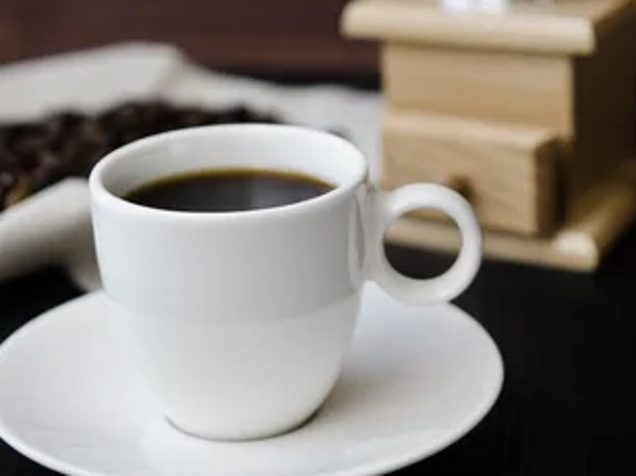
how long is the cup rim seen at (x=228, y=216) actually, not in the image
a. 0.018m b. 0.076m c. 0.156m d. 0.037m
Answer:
b
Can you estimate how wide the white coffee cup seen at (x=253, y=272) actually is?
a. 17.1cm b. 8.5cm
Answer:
b
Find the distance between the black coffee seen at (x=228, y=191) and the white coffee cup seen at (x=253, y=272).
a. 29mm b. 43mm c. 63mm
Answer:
c
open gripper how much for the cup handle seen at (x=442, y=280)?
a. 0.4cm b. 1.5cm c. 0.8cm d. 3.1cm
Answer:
d
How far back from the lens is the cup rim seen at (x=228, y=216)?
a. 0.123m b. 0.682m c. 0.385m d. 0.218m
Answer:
b
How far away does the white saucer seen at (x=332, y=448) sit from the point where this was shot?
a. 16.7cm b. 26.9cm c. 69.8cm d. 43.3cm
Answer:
c
